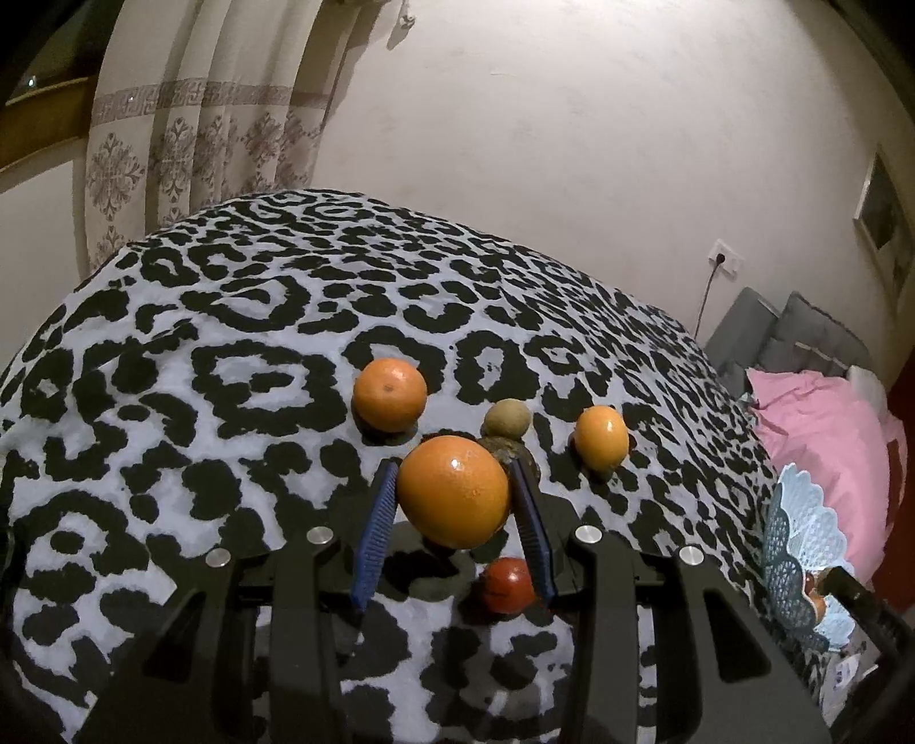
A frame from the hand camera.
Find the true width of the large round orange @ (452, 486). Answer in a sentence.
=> I'd put it at 3.8 cm.
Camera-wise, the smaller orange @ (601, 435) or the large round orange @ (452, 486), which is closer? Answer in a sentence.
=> The large round orange is in front.
